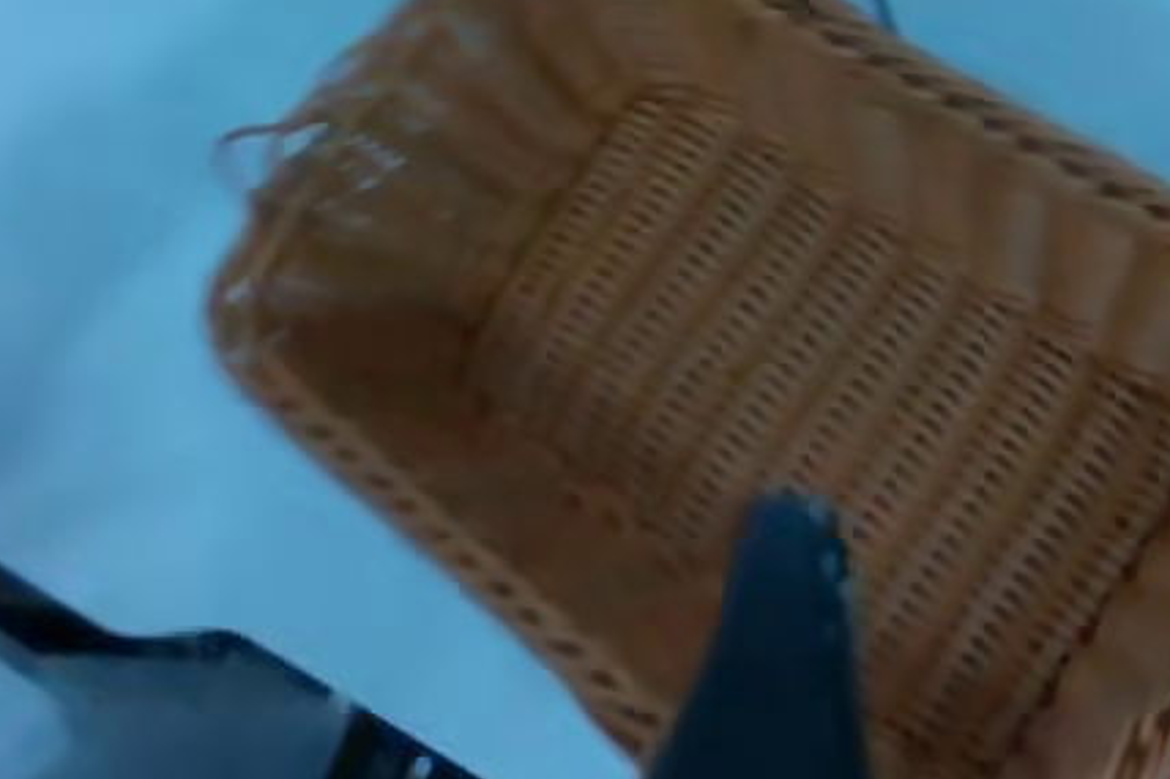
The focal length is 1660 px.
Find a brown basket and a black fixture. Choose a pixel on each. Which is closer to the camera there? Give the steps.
Brown basket: at (826, 340), depth ≈ 56.1 cm
Black fixture: at (88, 692), depth ≈ 119.3 cm
Depths: 56.1 < 119.3
Answer: brown basket
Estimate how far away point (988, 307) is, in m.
0.55
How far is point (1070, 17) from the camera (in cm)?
60.1
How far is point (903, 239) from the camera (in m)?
0.56
